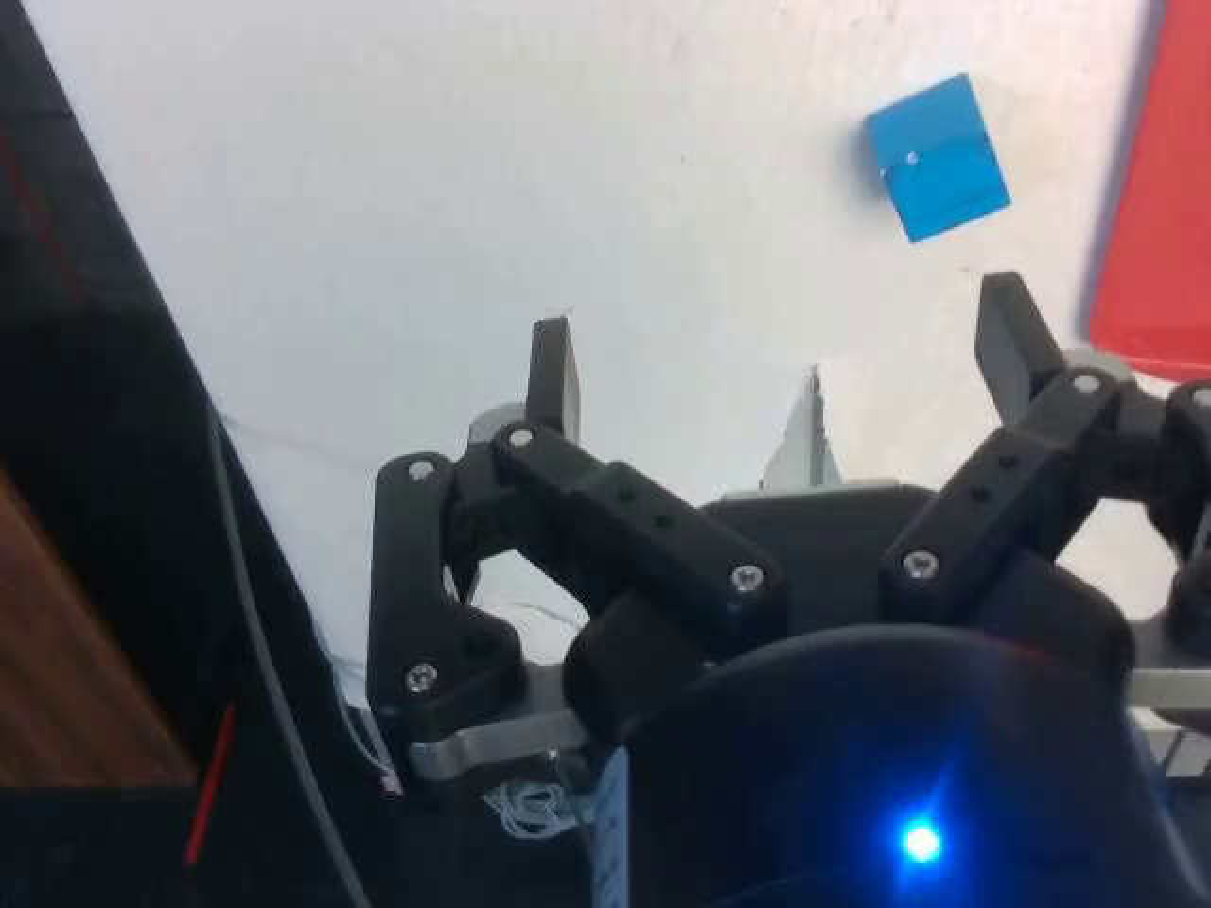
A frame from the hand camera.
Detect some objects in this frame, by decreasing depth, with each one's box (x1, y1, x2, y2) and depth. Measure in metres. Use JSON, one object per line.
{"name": "red plastic tray", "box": [1090, 0, 1211, 380], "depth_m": 0.647}
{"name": "blue cube", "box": [867, 76, 1010, 242], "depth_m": 0.533}

